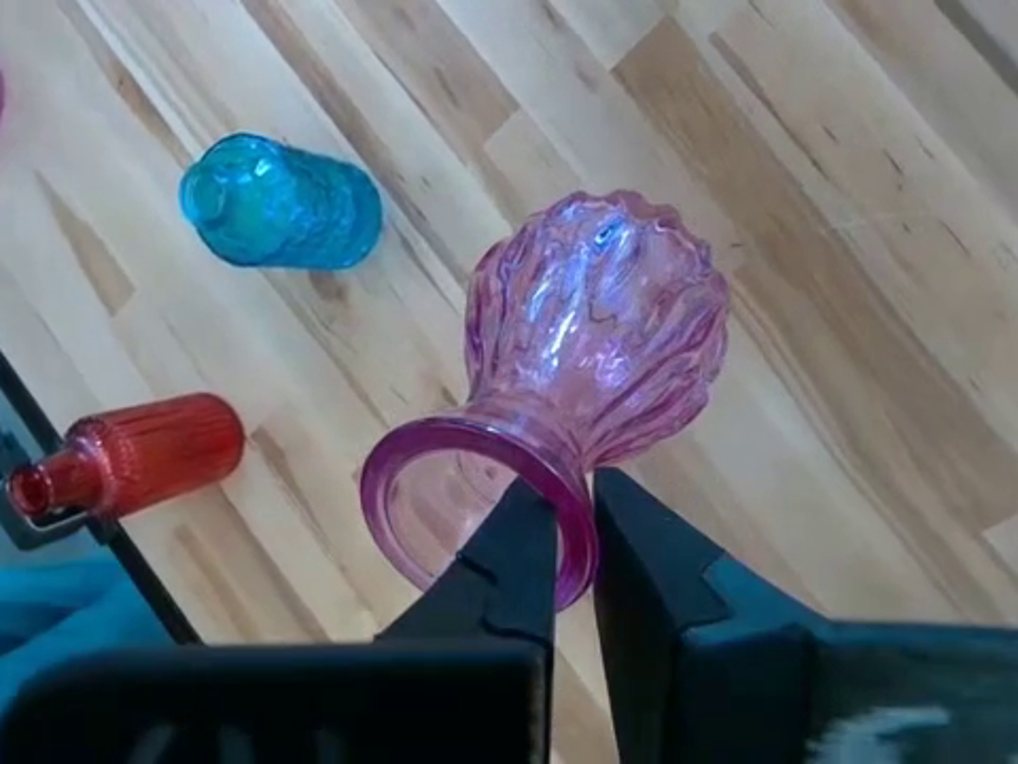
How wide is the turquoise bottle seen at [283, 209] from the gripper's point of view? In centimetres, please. The turquoise bottle seen at [283, 209] measures 5.7 cm across.
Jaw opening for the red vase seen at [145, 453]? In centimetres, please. The red vase seen at [145, 453] is approximately 5.6 cm in width.
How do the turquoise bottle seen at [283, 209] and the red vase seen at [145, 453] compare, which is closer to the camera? Comparing how far the turquoise bottle seen at [283, 209] and the red vase seen at [145, 453] are from the camera, the nearer is the turquoise bottle.
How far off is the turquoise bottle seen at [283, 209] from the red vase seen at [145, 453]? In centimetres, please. Going straight from the red vase seen at [145, 453] to the turquoise bottle seen at [283, 209] covers 16.3 cm.
